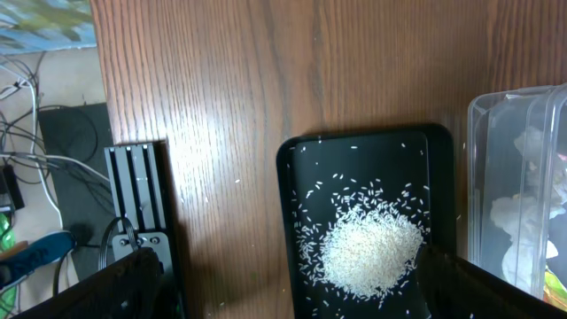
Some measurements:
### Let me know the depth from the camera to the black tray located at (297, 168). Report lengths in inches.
Somewhere near 13.7 in.

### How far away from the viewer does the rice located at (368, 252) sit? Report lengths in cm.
Roughly 35.9 cm.

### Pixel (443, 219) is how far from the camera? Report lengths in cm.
Somewhere near 34.0 cm.

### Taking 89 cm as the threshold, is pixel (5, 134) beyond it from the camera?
yes

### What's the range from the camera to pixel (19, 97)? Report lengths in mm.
It's roughly 1294 mm from the lens.

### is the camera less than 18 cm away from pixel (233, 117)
no

